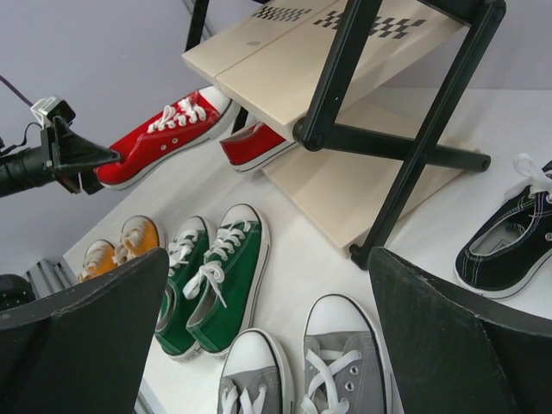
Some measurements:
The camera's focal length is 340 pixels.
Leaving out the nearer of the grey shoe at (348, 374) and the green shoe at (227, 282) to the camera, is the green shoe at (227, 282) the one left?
yes
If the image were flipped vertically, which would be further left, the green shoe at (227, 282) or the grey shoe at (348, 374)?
the green shoe
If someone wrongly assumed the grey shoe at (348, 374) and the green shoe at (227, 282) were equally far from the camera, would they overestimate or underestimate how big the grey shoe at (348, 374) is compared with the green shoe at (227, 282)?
overestimate
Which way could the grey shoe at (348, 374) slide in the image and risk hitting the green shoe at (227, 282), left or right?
left
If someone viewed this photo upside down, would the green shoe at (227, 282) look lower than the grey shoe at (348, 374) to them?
yes
